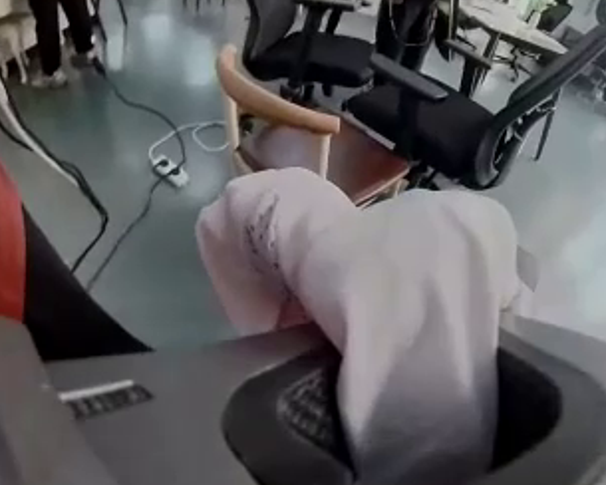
Prompt: Compute the depth of the surface at (390,110) in camera coordinates.
1. 92.8 cm 2. 193.4 cm
Response: 1. 92.8 cm

Prompt: Would you say the surface at (201,70) sits under 100 cm away from the camera?
1. No 2. Yes
Response: 1. No

Prompt: is the surface at (279,8) closer than 300 cm to the camera
1. No 2. Yes
Response: 2. Yes

Prompt: Straight-line distance, the surface at (279,8) to the surface at (201,70)?
1. 116.2 cm 2. 225.0 cm
Response: 1. 116.2 cm

Prompt: From where the camera sits, does the surface at (314,58) lie nearer than the surface at (531,207)?
1. No 2. Yes
Response: 2. Yes

Prompt: between the surface at (376,120) and the surface at (181,213) which is further from camera
1. the surface at (376,120) 2. the surface at (181,213)
Response: 2. the surface at (181,213)

